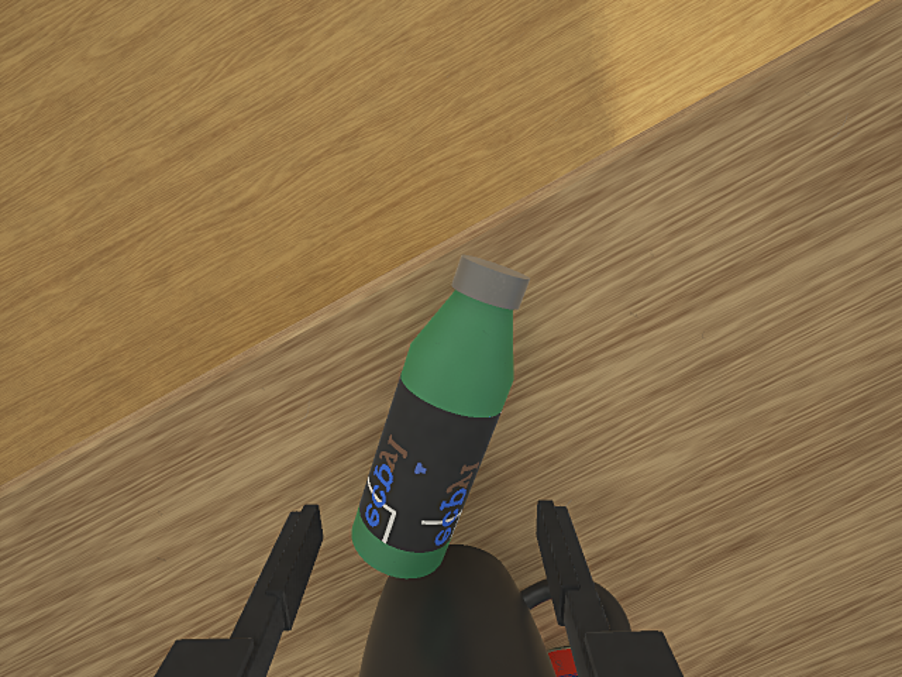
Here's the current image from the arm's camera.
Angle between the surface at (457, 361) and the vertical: 63 deg
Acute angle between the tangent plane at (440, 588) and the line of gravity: 8 deg
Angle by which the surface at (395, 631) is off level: 85 deg
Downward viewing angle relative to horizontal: 71 deg
